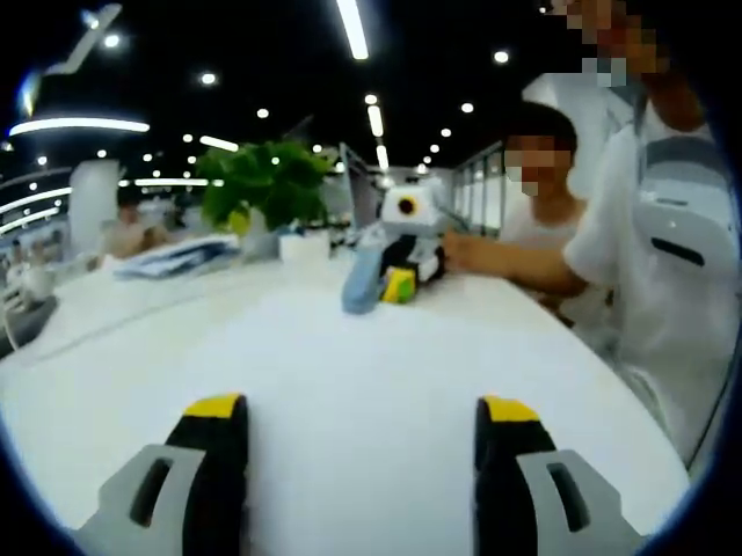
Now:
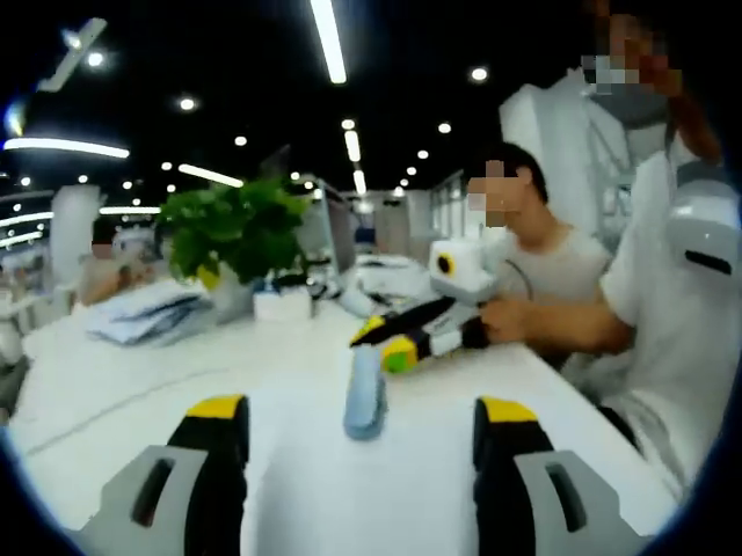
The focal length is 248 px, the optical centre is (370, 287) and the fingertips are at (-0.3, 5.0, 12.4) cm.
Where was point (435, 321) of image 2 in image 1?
[414, 252]
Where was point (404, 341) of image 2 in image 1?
[397, 271]
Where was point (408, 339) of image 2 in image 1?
[401, 270]
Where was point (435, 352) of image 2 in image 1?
[423, 277]
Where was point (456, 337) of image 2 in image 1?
[435, 262]
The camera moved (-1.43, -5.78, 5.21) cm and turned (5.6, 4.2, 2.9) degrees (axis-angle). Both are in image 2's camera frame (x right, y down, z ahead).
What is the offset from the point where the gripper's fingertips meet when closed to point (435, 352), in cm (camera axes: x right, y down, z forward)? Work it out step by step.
Same point in image 1: (423, 277)
Lens distortion: too large to triangulate
Depth ≈ 24.3 cm
Right of the camera ≈ 6.7 cm
Down from the camera ≈ 6.7 cm
From the fingertips = (right, down, depth) - fingertips = (6.7, 6.7, 24.3) - (-0.3, 5.0, 12.4) = (7.0, 1.7, 11.9) cm
Between the fingers? no
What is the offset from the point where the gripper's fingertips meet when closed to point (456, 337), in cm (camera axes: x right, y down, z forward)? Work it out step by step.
Same point in image 1: (435, 262)
Lens distortion: too large to triangulate
Depth ≈ 24.5 cm
Right of the camera ≈ 9.0 cm
Down from the camera ≈ 5.3 cm
From the fingertips = (right, down, depth) - fingertips = (9.0, 5.3, 24.5) - (-0.3, 5.0, 12.4) = (9.3, 0.3, 12.1) cm
Between the fingers? no
